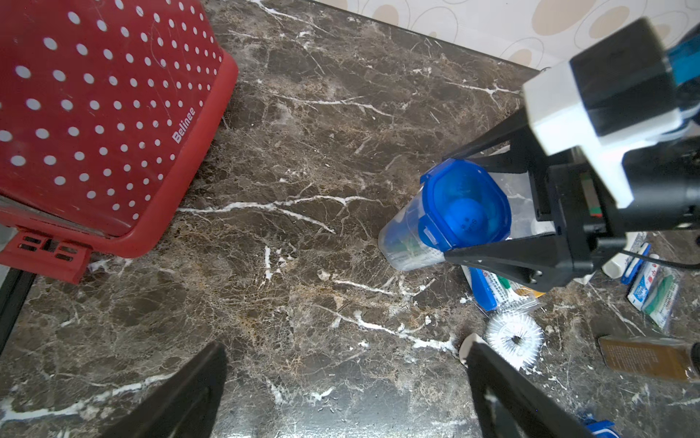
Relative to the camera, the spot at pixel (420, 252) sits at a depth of 10.4 in.
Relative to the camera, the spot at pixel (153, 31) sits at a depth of 8.6 in.
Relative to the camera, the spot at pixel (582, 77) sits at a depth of 4.4 in.
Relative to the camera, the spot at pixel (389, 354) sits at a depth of 12.0 in.
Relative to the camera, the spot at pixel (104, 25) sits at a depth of 7.1 in.
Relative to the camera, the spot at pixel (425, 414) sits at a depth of 11.6 in.
